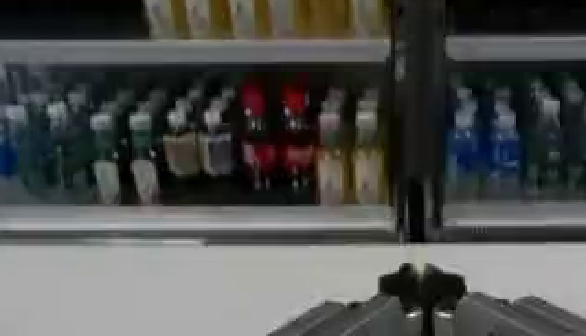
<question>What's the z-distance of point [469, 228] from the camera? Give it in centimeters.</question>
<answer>109 centimeters.</answer>
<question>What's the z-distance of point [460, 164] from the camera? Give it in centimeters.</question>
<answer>112 centimeters.</answer>
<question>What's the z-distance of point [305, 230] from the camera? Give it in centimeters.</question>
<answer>118 centimeters.</answer>
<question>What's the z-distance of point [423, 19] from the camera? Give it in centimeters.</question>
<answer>95 centimeters.</answer>
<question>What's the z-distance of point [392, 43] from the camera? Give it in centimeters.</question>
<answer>102 centimeters.</answer>
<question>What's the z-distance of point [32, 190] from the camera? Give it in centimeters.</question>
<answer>129 centimeters.</answer>
